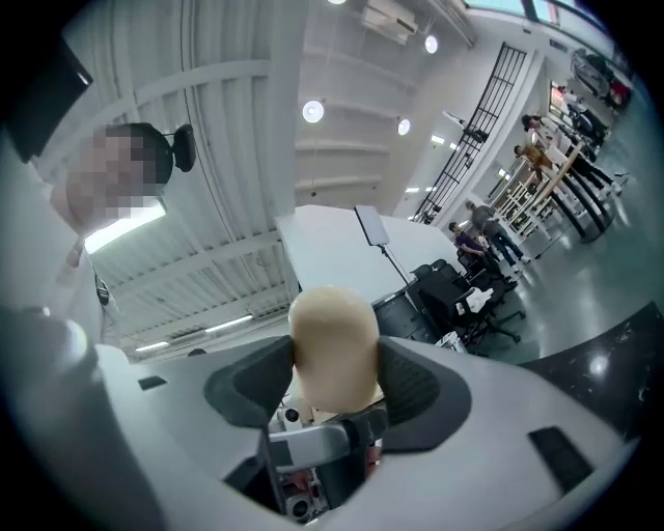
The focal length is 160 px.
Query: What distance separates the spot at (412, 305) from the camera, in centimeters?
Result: 153.3cm.
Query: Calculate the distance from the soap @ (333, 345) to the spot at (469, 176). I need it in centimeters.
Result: 603.2cm.
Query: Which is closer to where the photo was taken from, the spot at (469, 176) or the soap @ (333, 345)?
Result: The soap @ (333, 345).
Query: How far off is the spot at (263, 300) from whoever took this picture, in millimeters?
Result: 3566mm.
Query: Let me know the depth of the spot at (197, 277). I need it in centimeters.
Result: 219.4cm.
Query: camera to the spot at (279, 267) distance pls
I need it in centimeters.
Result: 312.6cm.
